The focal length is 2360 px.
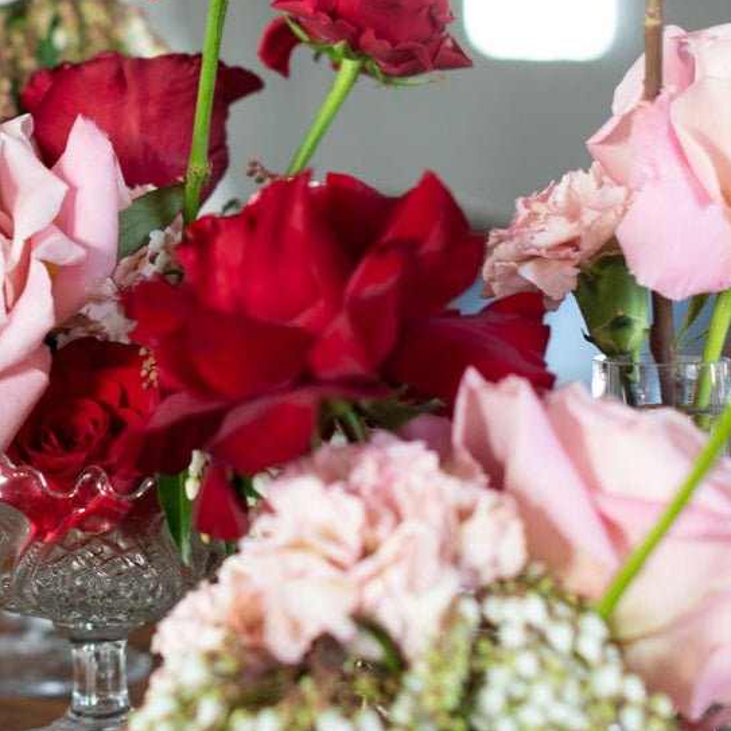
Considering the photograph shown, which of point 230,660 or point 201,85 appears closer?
point 230,660

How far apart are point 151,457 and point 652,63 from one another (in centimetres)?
23

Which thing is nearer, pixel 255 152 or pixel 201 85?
pixel 201 85

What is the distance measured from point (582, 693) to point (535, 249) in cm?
21

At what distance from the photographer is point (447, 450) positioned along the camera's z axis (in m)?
0.77

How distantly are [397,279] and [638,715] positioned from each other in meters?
0.15

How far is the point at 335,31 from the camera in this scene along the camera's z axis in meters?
0.82

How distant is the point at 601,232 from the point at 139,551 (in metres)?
0.21

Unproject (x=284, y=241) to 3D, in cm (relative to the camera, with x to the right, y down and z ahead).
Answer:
(-2, -4, 72)

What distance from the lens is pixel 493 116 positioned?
9780 mm

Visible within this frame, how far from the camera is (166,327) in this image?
2.39ft

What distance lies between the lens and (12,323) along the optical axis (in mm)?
821

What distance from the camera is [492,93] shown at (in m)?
9.73

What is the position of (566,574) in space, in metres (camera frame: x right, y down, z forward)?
(0.06, 0.06, 0.74)

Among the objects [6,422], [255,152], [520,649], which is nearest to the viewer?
[520,649]

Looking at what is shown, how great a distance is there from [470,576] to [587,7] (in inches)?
360

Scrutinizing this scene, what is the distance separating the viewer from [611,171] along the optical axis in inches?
33.8

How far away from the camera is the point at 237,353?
0.72 metres

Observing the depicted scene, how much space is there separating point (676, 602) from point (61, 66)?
32 cm

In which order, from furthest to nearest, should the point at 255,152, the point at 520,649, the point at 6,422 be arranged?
the point at 255,152 → the point at 6,422 → the point at 520,649

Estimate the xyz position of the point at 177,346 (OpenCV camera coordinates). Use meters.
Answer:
(-0.06, -0.01, 0.73)

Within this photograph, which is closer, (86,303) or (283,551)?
(283,551)

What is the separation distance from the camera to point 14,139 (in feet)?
2.80
